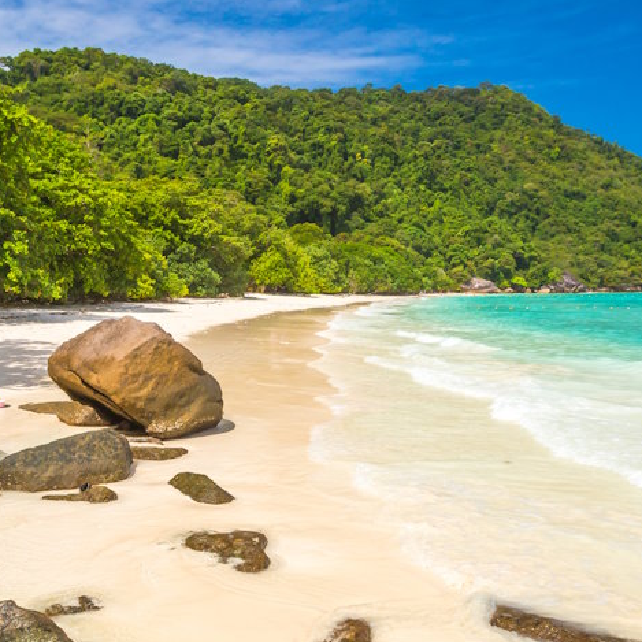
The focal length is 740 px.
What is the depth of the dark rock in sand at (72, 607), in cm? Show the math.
Endpoints: (42, 611), (97, 601)
Real size ≈ 28.6 cm
Size in pixels = sqrt((97 - 42)^2 + (611 - 601)^2) = 56 px
Depth = focal length * real size / size in pixels = 740 * 28.6 / 56 = 377.9 cm
